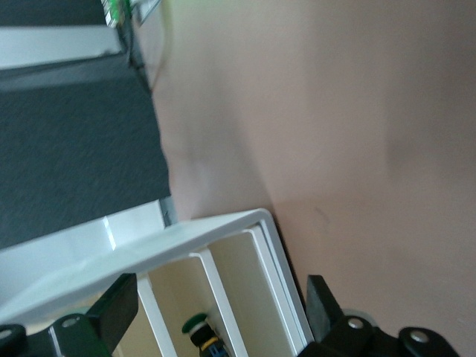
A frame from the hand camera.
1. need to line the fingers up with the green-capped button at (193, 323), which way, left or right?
left
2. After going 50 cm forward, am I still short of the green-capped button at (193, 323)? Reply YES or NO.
NO
